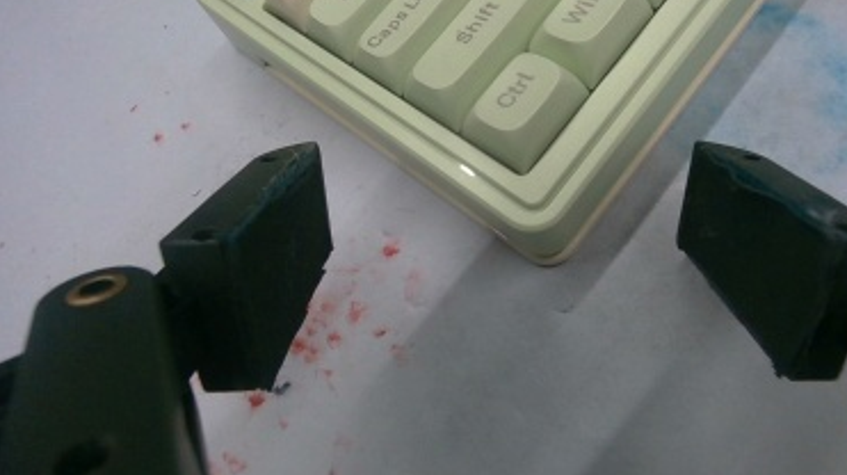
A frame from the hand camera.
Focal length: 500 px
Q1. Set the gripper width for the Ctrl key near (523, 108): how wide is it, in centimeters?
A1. Around 2.2 centimeters, I'd say.

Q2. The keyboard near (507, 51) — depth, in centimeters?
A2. I'd estimate 10.8 centimeters.

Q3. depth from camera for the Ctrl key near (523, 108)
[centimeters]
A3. Roughly 9.8 centimeters.

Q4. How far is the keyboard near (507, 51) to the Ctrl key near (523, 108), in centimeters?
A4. About 1.8 centimeters.

